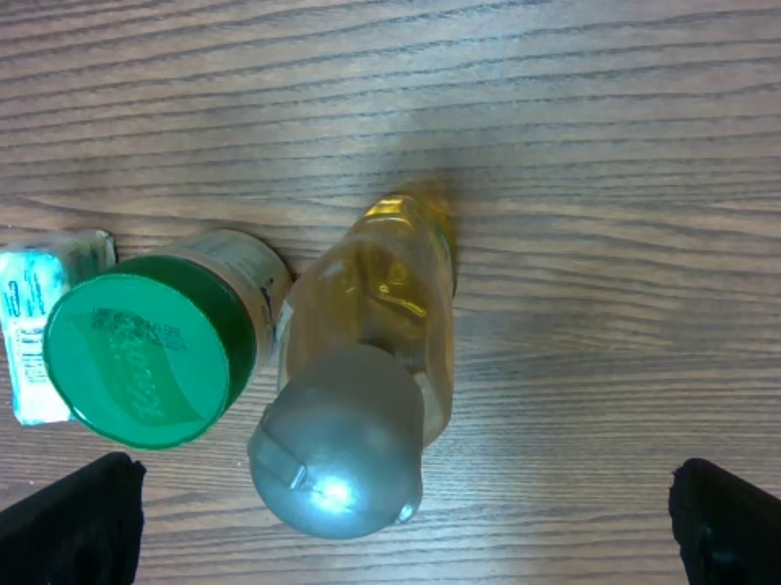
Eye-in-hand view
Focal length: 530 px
**Question:** Suppose a depth sensor read the jar @ x=148, y=351 as exactly as far away as the silver cap @ x=337, y=439, and the reading for the silver cap @ x=337, y=439 was accurate. Was the reading for the jar @ x=148, y=351 too high or too low?
**Answer:** Too low

**Question:** If the silver cap @ x=337, y=439 shifted slightly left in the frame, would the horizontal distance between the silver cap @ x=337, y=439 and the jar @ x=148, y=351 shrink?
**Answer:** Yes

**Question:** Two claims: the jar @ x=148, y=351 is to the left of the silver cap @ x=337, y=439, or the jar @ x=148, y=351 is to the right of the silver cap @ x=337, y=439, from the camera's view. Which direction appears in the true claim: left or right?
**Answer:** Left

